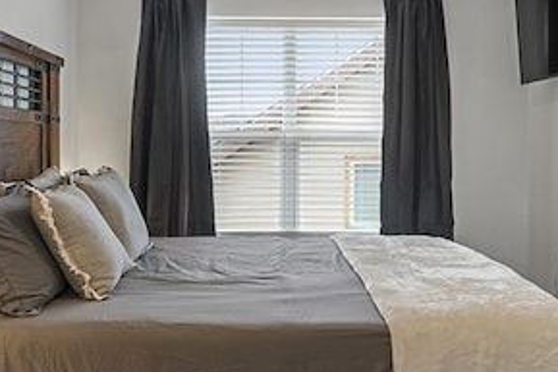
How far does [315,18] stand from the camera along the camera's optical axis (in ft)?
13.1

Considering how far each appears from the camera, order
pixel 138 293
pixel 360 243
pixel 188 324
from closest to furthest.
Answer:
pixel 188 324 < pixel 138 293 < pixel 360 243

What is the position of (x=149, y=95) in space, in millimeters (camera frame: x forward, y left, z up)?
(3847, 802, 568)

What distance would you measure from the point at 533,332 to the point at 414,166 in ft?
7.55

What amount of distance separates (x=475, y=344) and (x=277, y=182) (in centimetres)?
254

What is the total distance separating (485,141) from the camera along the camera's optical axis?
407cm

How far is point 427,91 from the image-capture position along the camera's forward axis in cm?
393

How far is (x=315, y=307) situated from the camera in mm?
1883

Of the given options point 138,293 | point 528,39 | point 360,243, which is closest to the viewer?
point 138,293

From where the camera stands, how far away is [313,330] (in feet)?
5.59

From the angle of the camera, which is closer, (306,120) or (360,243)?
(360,243)

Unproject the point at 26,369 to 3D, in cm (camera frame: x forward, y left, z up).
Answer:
(167, 67, -48)

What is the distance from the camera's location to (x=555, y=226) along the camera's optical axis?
3.72 metres

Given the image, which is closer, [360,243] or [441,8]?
[360,243]

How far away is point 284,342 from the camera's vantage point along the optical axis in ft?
5.54

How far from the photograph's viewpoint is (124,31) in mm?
3952

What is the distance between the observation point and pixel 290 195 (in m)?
4.13

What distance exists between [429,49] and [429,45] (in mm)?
25

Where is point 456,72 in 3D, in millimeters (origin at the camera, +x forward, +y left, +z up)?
(4034, -1168, 751)

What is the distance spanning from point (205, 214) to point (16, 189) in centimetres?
162

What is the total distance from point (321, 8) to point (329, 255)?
1.92 meters

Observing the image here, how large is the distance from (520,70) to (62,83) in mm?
2827
